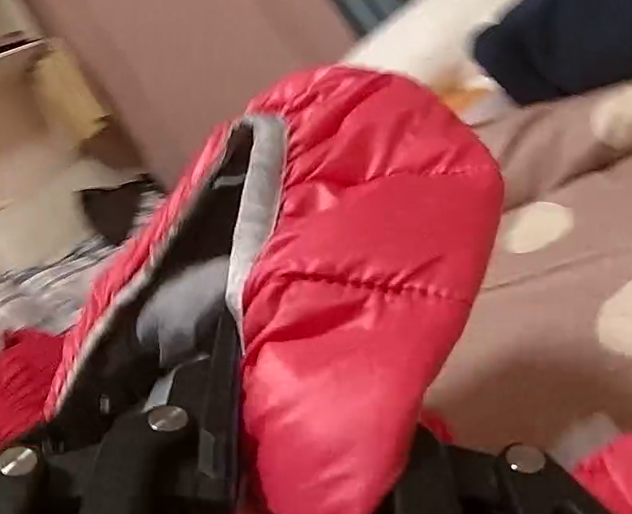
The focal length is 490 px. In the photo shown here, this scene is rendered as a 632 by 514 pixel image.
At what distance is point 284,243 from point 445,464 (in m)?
0.053

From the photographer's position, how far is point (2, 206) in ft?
4.597

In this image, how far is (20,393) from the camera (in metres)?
0.719

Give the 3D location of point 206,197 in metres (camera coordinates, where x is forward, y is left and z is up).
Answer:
(0.116, 0.027, 0.014)

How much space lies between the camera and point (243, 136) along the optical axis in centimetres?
11.9

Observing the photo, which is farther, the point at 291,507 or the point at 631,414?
the point at 631,414

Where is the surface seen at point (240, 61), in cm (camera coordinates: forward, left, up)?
(143.3, 23.3, 61.2)

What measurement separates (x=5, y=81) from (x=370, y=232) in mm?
2072

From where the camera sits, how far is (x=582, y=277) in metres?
0.326

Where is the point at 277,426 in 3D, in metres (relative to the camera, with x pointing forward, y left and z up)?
(0.083, 0.006, -0.030)

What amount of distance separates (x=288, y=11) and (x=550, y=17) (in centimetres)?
102.3

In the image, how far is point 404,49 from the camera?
659mm

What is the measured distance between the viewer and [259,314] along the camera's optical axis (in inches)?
3.71

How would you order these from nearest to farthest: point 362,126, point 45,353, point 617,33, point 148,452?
1. point 148,452
2. point 362,126
3. point 617,33
4. point 45,353

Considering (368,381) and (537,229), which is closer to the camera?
(368,381)

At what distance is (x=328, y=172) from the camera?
10.6 centimetres

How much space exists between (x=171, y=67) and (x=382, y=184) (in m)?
1.627

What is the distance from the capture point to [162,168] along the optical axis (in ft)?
5.808

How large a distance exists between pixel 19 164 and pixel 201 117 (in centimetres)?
75.0

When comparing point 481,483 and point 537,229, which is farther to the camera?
point 537,229

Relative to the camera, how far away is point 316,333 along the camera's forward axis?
0.090 m

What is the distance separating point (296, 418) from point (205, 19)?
1554 mm

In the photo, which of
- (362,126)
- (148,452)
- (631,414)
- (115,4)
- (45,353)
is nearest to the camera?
(148,452)
